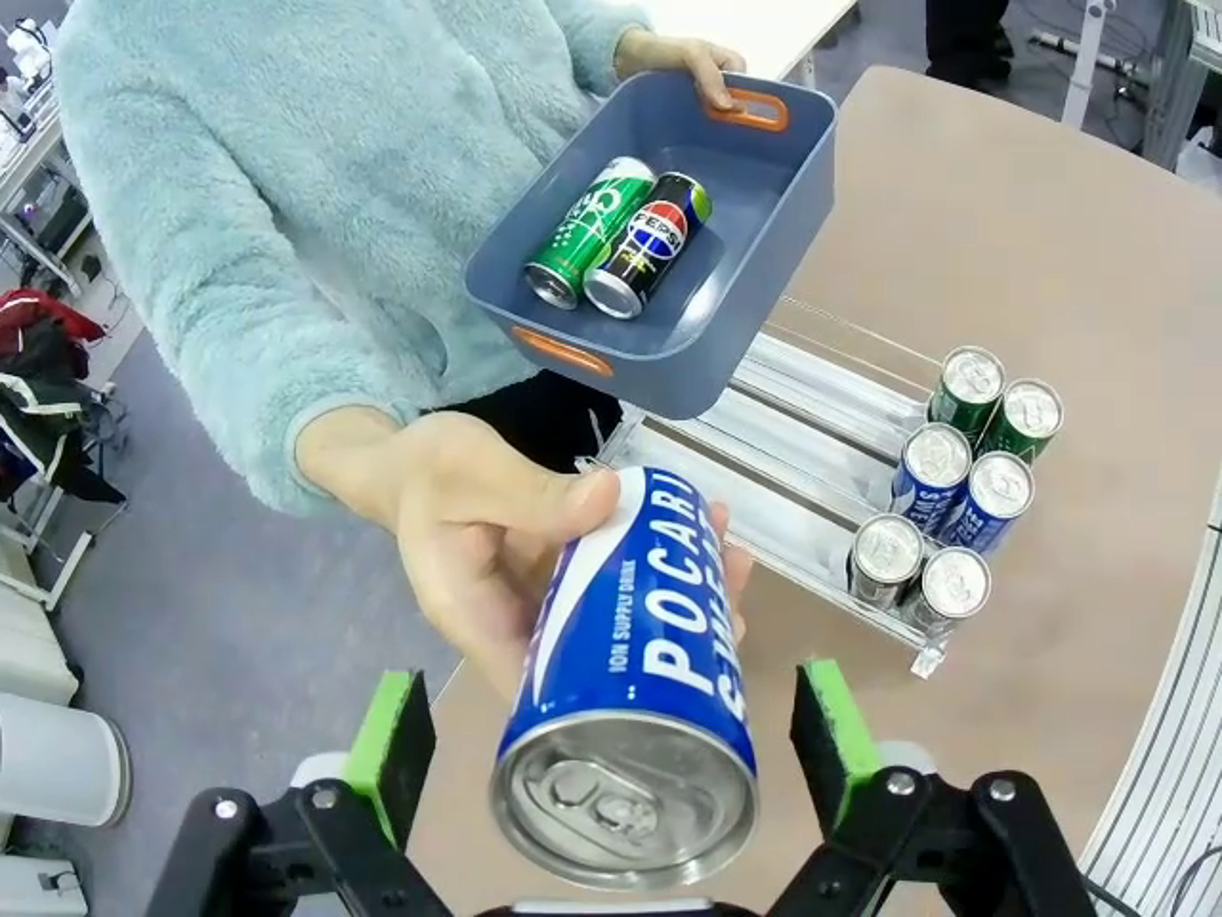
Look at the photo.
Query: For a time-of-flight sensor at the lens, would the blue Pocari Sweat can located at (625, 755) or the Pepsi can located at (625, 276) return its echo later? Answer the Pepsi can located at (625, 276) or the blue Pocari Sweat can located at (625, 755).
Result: the Pepsi can
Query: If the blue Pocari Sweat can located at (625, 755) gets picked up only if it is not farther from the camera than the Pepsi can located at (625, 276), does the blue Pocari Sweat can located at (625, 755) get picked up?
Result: yes
